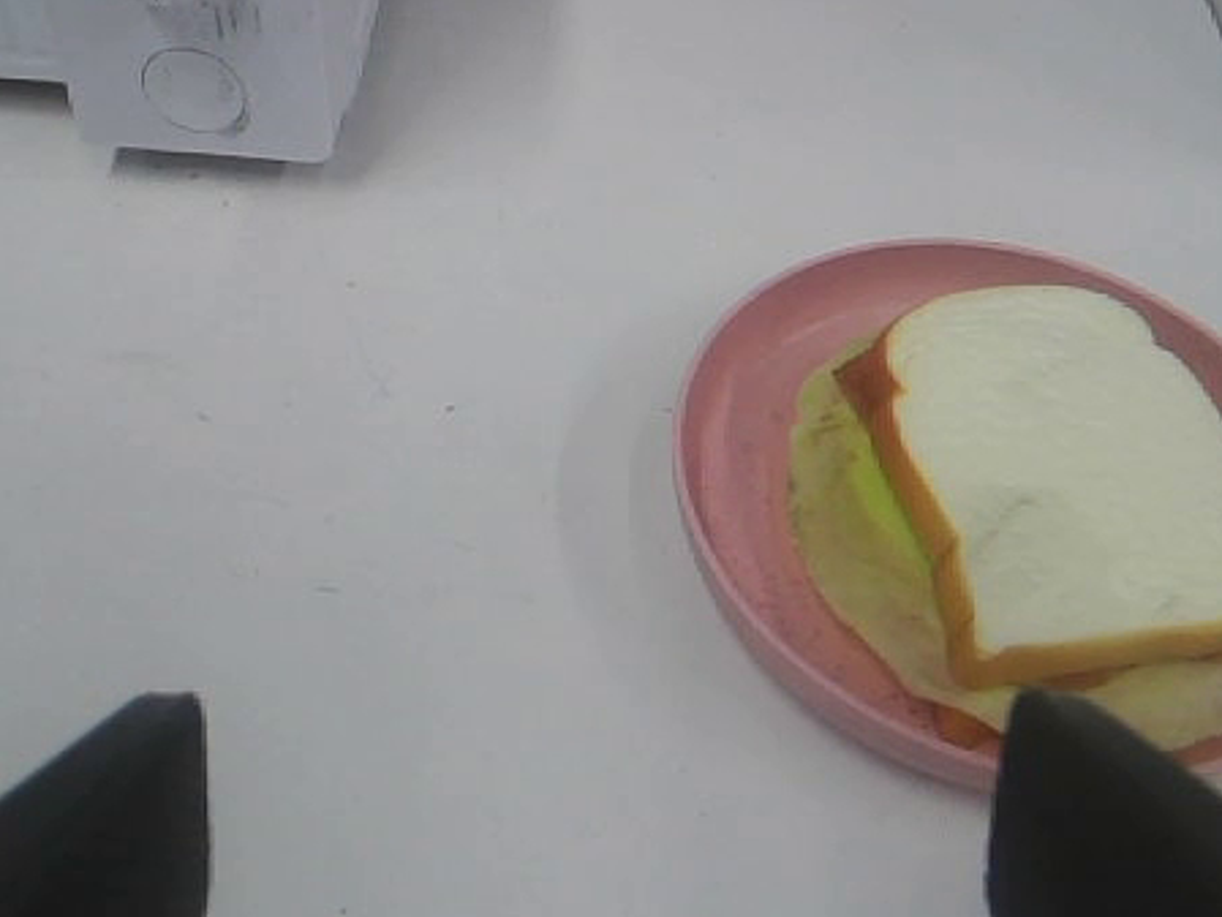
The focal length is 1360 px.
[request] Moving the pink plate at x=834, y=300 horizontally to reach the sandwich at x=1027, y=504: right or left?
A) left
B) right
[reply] B
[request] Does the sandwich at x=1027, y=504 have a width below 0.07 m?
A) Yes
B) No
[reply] B
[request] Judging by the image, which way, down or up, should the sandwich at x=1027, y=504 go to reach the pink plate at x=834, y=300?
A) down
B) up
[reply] B
